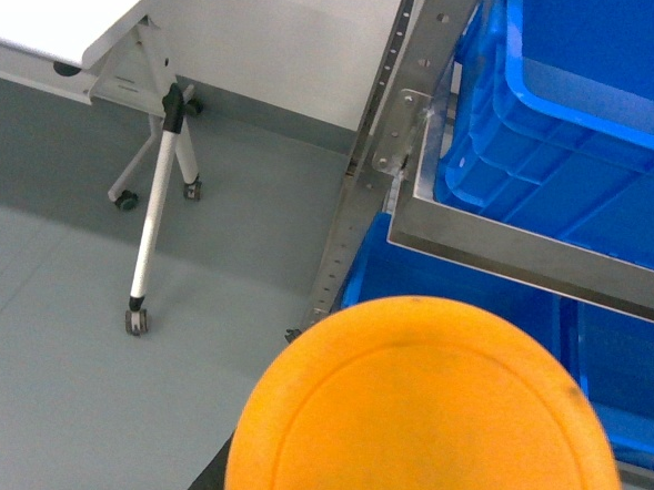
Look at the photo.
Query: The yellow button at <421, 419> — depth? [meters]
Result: 0.090 m
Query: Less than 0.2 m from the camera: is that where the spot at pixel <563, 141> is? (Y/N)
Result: N
